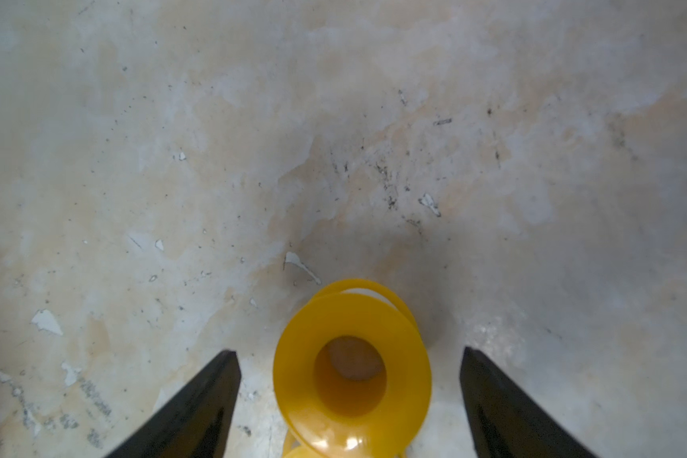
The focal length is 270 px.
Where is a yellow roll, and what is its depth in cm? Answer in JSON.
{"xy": [347, 417], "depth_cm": 9.5}
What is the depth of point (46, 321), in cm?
14.6
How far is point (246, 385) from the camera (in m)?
0.129
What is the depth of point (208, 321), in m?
0.133
